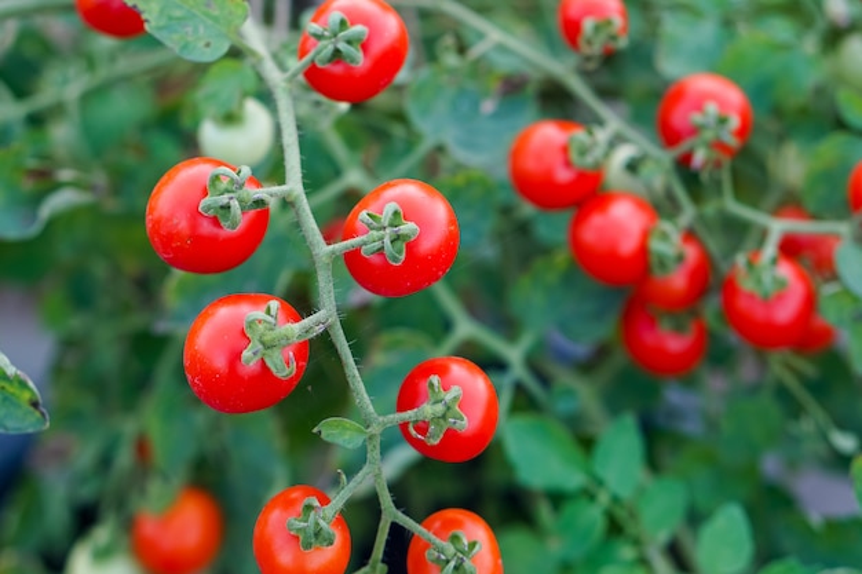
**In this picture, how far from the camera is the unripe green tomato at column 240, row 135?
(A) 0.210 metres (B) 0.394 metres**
(B) 0.394 metres

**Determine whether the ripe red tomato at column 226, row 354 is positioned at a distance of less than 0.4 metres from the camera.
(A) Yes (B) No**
(A) Yes

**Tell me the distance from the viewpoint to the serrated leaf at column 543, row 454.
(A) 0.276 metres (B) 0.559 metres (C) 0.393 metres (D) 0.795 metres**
(C) 0.393 metres

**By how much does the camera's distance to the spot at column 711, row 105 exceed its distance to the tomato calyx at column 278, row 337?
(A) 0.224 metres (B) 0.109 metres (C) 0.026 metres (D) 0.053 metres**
(B) 0.109 metres

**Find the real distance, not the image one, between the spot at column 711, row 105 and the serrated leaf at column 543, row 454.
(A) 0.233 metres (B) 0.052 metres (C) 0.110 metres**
(C) 0.110 metres

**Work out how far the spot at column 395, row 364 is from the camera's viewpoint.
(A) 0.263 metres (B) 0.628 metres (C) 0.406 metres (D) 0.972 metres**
(C) 0.406 metres

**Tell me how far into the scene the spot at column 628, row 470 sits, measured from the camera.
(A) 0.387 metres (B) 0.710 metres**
(A) 0.387 metres

